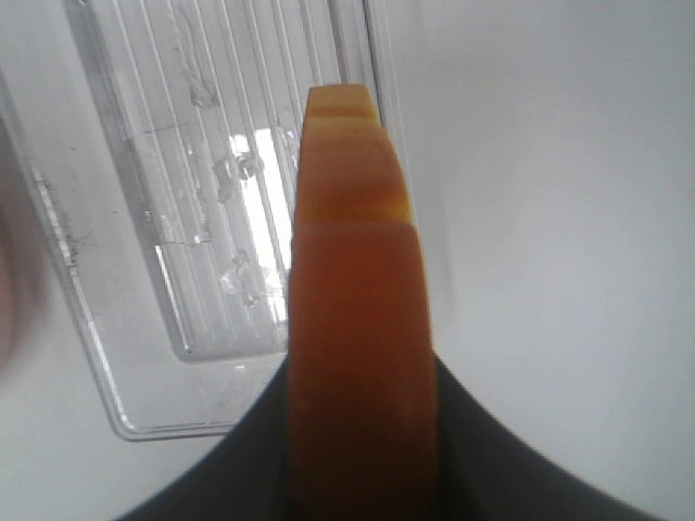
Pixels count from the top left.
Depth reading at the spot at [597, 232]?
23.3 cm
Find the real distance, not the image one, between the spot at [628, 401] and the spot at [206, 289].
20.4 cm
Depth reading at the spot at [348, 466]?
7.3 cm
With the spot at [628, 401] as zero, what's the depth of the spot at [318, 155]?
-15.2 cm
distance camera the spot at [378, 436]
7.3 cm
